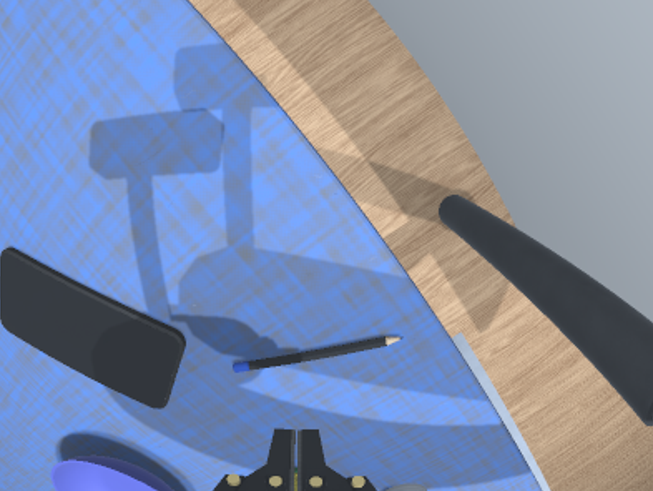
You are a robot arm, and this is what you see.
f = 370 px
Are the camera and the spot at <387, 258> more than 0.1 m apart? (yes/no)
yes
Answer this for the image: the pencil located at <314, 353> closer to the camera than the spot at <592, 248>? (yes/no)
yes
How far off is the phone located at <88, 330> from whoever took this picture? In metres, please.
approx. 0.215 m
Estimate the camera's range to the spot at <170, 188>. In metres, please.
approx. 0.196 m
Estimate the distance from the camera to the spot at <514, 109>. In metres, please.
approx. 0.577 m
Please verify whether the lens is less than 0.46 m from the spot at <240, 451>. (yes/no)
yes
